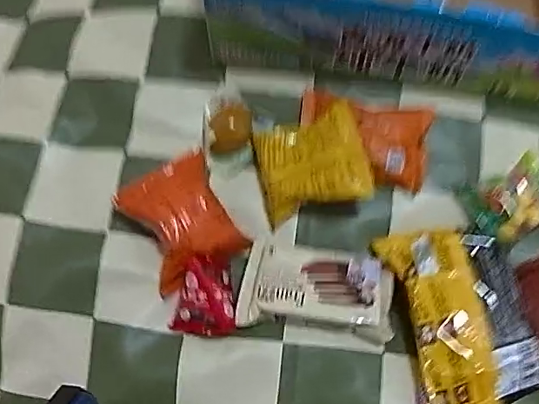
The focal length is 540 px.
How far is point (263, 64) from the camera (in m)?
0.436
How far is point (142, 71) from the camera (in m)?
0.439
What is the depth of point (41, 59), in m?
0.435
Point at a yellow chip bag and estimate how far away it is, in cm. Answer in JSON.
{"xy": [317, 162], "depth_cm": 41.3}
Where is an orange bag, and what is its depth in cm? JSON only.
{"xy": [173, 201], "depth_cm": 40.1}
